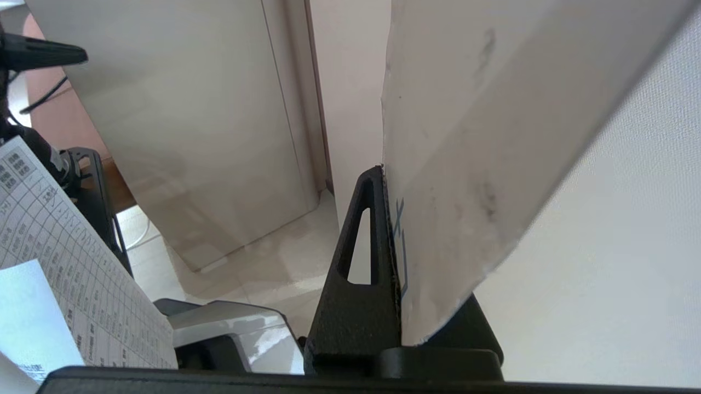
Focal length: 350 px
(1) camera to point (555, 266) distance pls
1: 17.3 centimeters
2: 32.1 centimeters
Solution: 2
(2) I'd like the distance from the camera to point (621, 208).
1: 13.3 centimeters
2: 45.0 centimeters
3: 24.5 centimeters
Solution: 3
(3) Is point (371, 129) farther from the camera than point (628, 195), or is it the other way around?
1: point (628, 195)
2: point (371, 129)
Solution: 2
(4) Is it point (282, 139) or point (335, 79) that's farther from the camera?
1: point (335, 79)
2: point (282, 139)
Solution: 2
